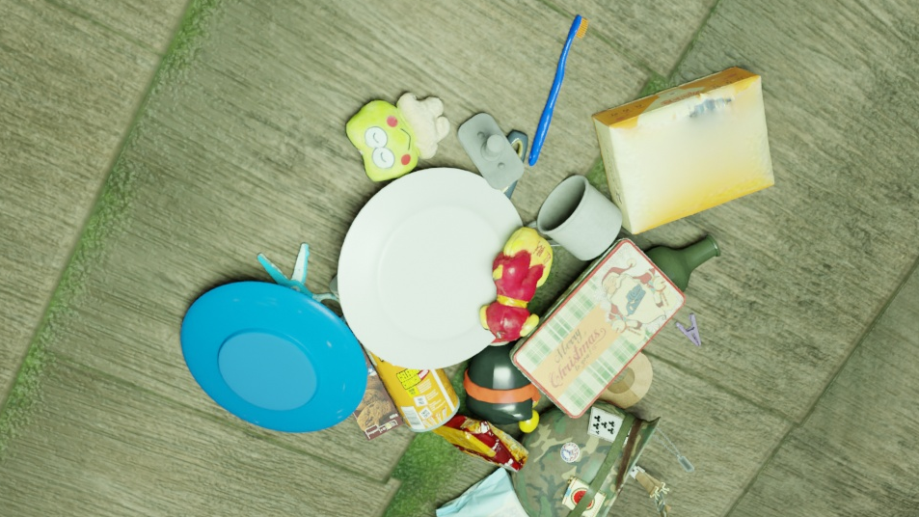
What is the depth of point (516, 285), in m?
1.005
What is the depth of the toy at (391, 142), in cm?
100.0
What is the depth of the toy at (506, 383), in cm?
112.1
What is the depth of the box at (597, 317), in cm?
106.8
